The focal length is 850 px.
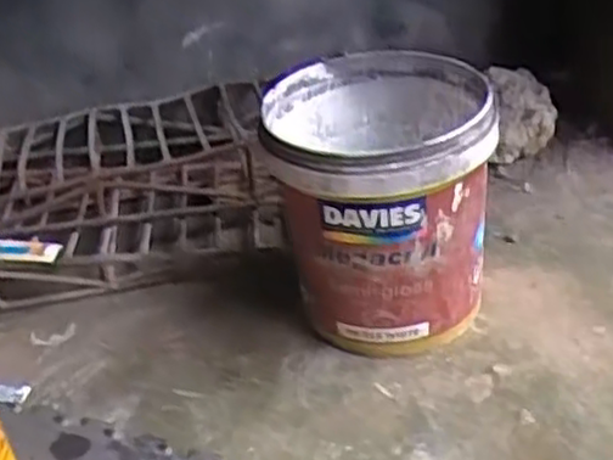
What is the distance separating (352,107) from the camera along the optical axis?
1.233 metres

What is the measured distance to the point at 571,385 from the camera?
1044 millimetres

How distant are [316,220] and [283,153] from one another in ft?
0.294

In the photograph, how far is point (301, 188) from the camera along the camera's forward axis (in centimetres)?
101.9

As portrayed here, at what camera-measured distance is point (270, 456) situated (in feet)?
3.296

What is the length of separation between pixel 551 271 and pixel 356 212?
15.91 inches

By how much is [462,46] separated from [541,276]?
763 mm

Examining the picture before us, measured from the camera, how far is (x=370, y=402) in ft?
3.514

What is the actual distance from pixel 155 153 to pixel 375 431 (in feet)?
2.692

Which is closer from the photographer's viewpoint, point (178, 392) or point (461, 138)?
point (461, 138)

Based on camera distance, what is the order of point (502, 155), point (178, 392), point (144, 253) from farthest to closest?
point (502, 155)
point (144, 253)
point (178, 392)

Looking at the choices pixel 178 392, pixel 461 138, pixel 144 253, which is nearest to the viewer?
pixel 461 138

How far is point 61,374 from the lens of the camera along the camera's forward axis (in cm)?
119.8

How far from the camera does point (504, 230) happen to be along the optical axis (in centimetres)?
137.2

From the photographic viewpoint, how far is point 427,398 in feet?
3.500

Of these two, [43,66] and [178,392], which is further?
[43,66]

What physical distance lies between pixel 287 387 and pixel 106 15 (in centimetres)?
89.9

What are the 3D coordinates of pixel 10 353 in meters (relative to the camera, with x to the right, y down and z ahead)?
(-0.436, 0.182, 1.278)

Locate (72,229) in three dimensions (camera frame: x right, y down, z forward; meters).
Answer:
(-0.376, -0.001, 1.389)

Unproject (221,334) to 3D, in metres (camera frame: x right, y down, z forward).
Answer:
(-0.120, 0.148, 1.221)

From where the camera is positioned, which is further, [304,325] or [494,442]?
[304,325]

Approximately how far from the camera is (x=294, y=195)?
3.397 feet

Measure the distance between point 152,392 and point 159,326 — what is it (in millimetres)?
138
